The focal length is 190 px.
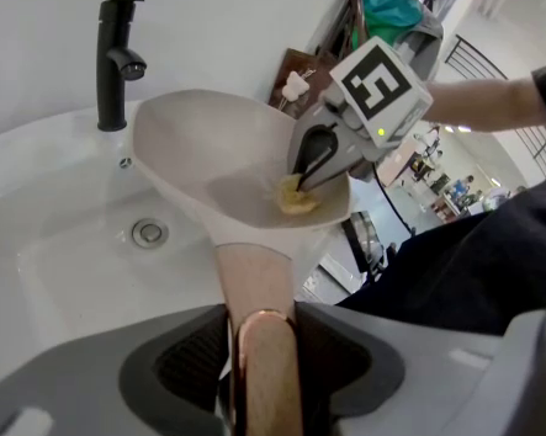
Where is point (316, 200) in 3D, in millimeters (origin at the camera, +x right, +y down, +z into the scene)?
(63, -26, 267)

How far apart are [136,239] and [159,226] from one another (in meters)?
0.05

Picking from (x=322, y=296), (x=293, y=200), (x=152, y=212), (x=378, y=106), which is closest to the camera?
(x=378, y=106)

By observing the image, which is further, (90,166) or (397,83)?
(90,166)

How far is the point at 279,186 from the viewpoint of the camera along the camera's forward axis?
240 mm

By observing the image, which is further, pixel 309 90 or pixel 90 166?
pixel 309 90

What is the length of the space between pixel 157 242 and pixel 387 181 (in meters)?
3.01

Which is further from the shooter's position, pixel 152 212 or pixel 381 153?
pixel 152 212

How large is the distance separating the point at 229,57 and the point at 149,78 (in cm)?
19.8

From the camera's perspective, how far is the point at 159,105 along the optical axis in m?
0.21

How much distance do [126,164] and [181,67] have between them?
0.24m

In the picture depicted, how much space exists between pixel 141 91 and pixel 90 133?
0.15m

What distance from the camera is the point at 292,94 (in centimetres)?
46.9

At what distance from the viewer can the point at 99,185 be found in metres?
0.22

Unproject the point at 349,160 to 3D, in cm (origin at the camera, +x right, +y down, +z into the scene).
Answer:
(9.1, -6.7, 21.0)

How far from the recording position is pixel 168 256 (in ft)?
0.91

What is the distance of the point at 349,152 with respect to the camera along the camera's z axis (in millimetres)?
206

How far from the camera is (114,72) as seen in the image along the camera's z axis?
14.9cm

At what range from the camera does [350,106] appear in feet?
0.57

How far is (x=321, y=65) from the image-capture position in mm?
444

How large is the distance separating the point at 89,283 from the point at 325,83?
2.269 feet

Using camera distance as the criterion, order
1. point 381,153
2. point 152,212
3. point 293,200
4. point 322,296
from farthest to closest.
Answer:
1. point 322,296
2. point 152,212
3. point 293,200
4. point 381,153

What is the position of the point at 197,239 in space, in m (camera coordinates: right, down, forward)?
(-0.135, 0.039, 0.317)
